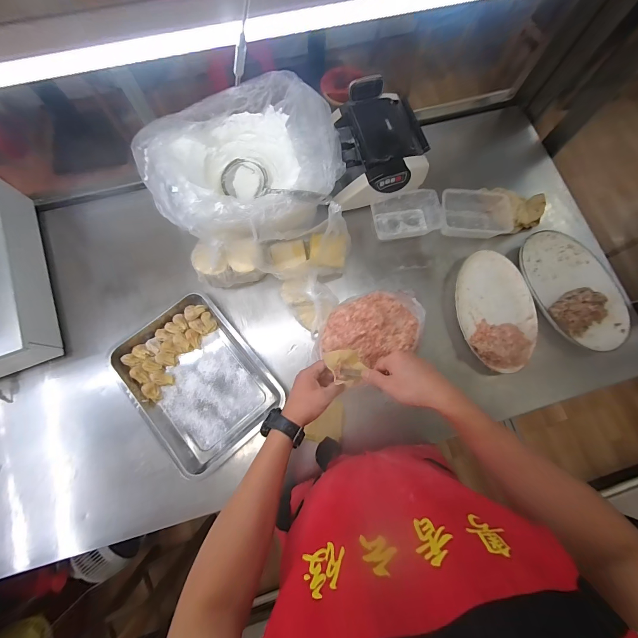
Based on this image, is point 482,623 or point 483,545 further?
point 483,545

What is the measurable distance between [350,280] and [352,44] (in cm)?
155.9

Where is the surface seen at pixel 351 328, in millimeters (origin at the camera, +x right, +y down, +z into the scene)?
(67, 20, 614)

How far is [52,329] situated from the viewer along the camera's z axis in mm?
654

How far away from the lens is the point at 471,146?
3.454 ft

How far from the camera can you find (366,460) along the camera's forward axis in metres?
0.429

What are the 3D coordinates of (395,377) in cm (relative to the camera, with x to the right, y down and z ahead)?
(10.9, 8.3, 42.3)

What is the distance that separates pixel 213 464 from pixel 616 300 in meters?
0.977

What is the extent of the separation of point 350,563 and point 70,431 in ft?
2.645

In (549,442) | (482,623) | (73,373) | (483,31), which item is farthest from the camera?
(483,31)

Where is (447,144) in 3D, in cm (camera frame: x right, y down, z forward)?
(47.6, -64.7, 111.1)

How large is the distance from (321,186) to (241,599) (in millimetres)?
637

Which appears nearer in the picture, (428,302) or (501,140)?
(428,302)

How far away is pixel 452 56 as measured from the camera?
1.810m

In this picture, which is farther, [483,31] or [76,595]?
[483,31]

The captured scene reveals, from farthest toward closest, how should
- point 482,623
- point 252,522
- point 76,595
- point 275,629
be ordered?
point 76,595 → point 252,522 → point 275,629 → point 482,623

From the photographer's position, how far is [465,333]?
0.682 meters

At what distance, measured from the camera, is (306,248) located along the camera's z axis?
2.461 feet

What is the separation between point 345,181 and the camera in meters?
0.734

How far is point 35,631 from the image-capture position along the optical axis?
875 millimetres

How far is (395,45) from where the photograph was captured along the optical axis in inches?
61.44

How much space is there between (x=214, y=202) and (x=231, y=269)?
0.144 metres

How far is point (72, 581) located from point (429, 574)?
4.211ft
